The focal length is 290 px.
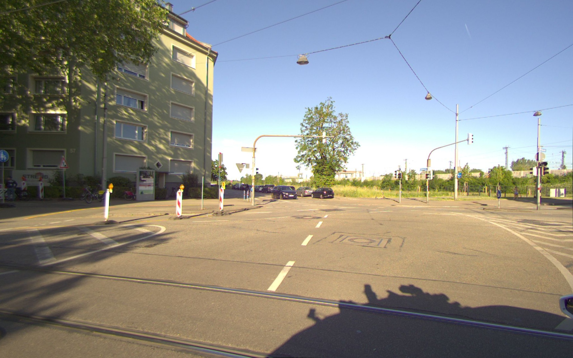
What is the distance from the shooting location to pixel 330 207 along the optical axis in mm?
16481

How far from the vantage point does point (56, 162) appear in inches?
766

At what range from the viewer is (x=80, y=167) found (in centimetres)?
2396

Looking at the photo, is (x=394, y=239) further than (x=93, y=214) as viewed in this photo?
No

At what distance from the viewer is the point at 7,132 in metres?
23.7

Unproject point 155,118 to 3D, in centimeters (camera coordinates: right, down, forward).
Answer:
(-1336, -606, 2940)

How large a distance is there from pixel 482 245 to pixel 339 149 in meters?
43.7

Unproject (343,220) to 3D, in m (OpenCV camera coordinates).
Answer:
(2.01, 1.39, 10.85)

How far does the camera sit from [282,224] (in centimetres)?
1001

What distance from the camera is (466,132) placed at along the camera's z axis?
25603mm

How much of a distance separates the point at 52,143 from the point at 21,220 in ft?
54.6

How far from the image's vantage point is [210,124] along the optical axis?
35.5 meters

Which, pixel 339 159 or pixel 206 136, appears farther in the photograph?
pixel 339 159

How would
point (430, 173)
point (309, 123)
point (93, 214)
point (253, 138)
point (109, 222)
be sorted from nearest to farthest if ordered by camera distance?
point (109, 222) → point (93, 214) → point (253, 138) → point (430, 173) → point (309, 123)

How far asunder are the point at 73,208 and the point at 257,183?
168ft

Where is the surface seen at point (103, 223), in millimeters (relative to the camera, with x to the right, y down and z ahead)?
(-6282, 1372, 9982)

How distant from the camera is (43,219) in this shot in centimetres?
1094

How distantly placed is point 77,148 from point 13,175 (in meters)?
4.82

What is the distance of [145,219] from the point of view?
11.6 meters

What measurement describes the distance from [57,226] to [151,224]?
2.75m

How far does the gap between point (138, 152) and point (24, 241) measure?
76.3 ft

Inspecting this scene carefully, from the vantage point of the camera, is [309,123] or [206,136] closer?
[206,136]

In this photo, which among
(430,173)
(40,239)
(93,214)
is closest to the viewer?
(40,239)
